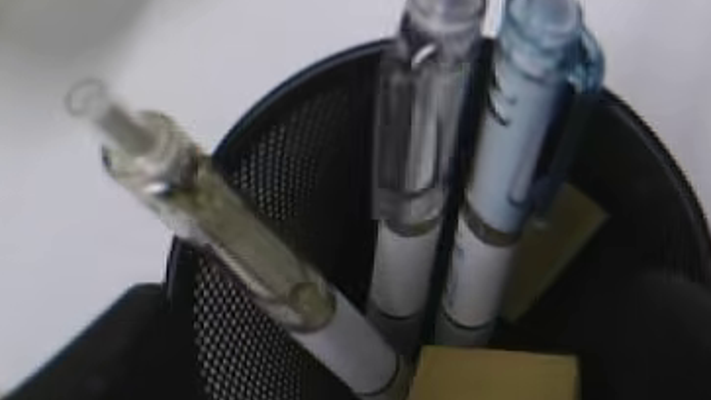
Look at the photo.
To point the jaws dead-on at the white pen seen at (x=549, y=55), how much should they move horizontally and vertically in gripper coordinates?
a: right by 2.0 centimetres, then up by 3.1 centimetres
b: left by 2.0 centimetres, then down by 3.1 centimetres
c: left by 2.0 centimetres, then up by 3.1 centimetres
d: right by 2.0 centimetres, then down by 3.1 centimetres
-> a
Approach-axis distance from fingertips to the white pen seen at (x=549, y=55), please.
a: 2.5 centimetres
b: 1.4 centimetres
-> a
